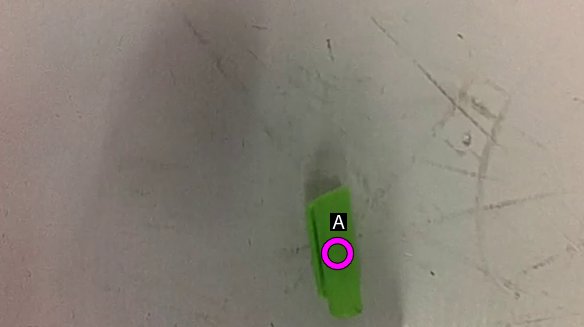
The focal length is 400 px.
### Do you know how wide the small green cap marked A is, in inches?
0.6 inches

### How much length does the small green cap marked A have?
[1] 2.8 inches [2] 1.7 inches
[2] 1.7 inches

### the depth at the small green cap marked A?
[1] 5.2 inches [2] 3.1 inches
[1] 5.2 inches

